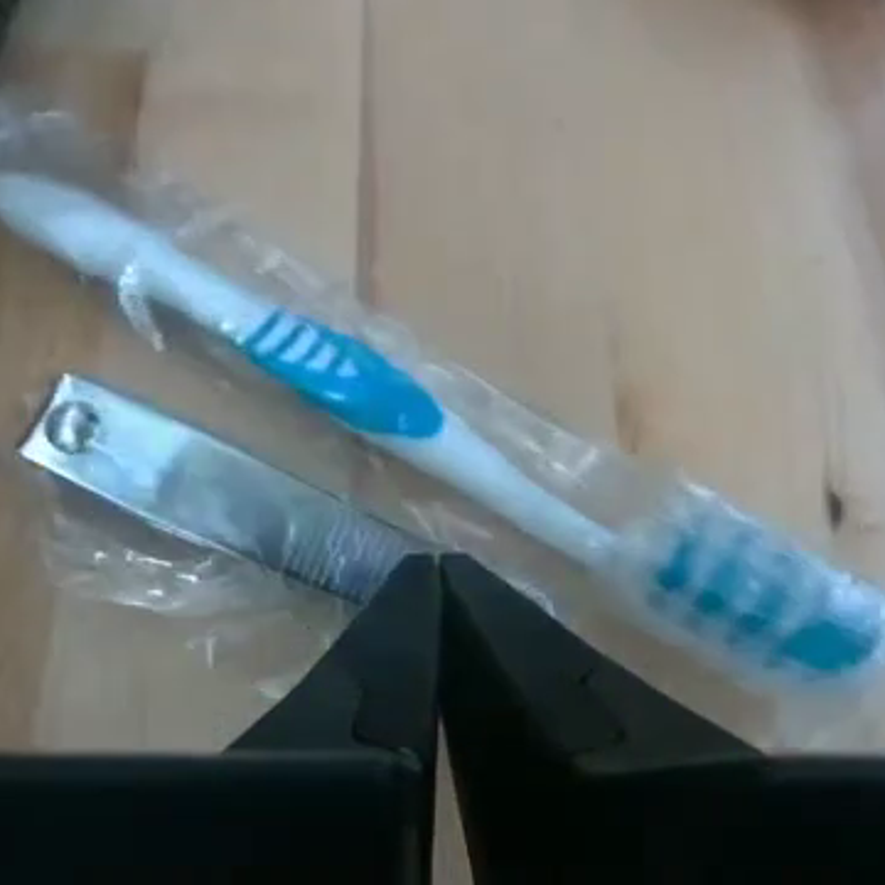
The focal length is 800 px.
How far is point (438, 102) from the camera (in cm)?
15.8
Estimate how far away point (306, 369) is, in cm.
12.6
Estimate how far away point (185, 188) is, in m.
0.149
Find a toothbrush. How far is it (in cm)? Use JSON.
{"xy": [743, 598], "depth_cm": 11.1}
